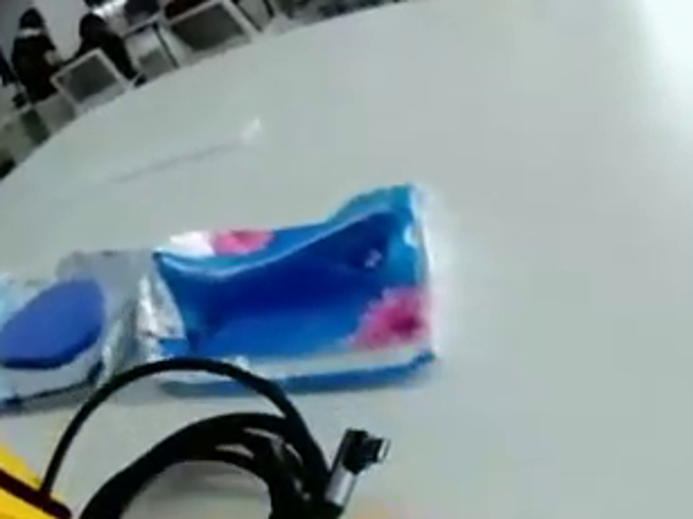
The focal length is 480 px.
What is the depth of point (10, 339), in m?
0.30
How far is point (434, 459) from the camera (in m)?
0.15
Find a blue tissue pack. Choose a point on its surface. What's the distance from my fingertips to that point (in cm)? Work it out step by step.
Where the fingertips would meet: at (325, 515), depth ≈ 12.8 cm
Blue tissue pack: at (308, 305), depth ≈ 21.4 cm
Forward = object depth - fingertip depth = 21.4 - 12.8 = 8.6 cm
Right of the fingertips ≈ -0.1 cm
Down from the fingertips ≈ -6.2 cm
Straight-line distance = √(forward² + right² + down²) = √(8.6² + (-0.1)² + (-6.2)²) = 10.6 cm
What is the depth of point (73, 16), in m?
3.79
